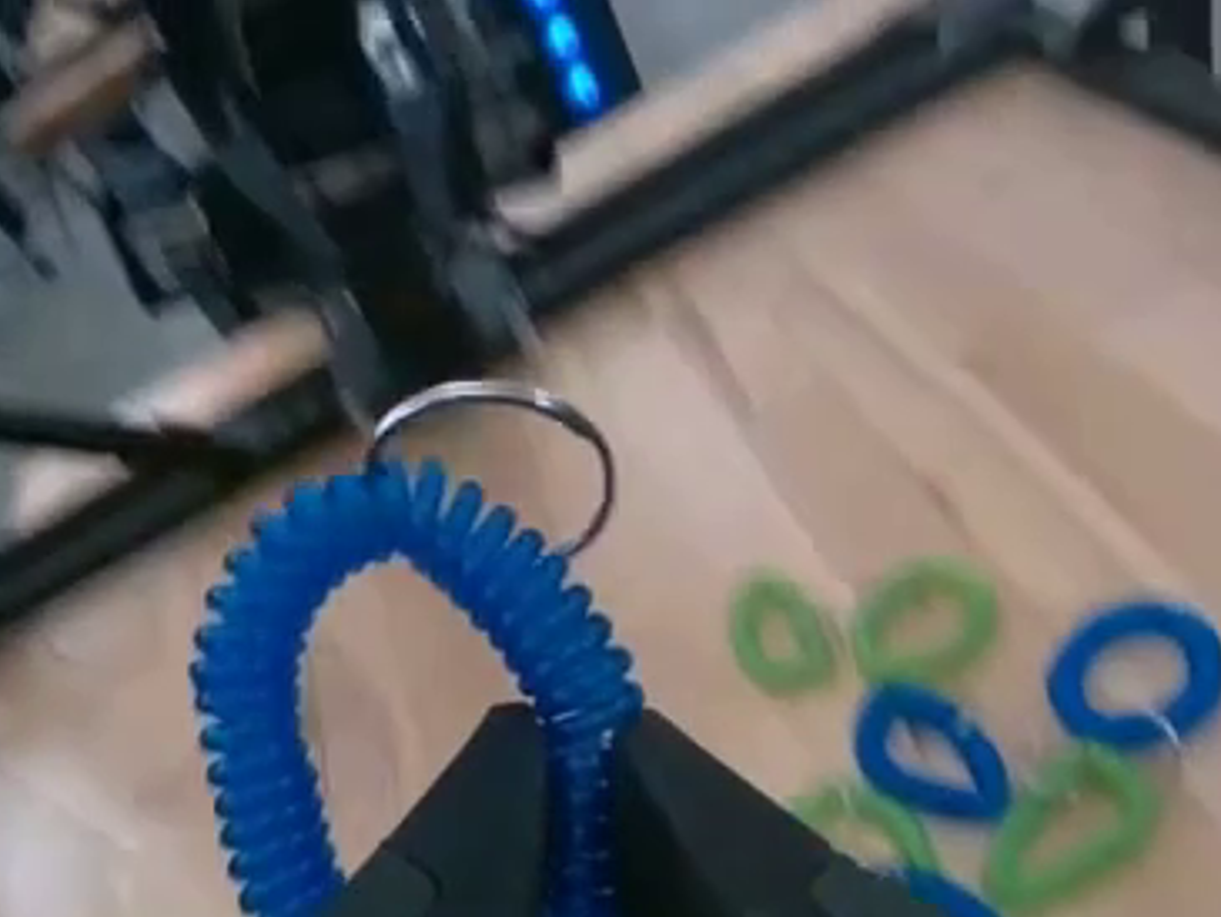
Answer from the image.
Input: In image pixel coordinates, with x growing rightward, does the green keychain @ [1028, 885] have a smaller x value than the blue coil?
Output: No
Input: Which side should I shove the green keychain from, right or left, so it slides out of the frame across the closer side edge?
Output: Left
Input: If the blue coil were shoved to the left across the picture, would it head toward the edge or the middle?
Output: The edge
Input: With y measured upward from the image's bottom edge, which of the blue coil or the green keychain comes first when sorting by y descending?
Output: The blue coil
